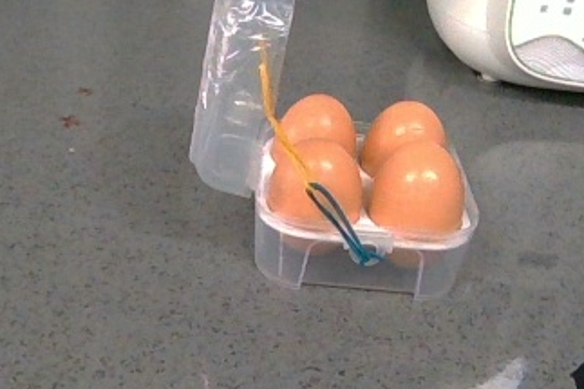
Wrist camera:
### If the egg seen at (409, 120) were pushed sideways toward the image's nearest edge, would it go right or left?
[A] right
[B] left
[A]

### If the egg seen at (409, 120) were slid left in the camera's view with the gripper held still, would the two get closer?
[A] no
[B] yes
[B]

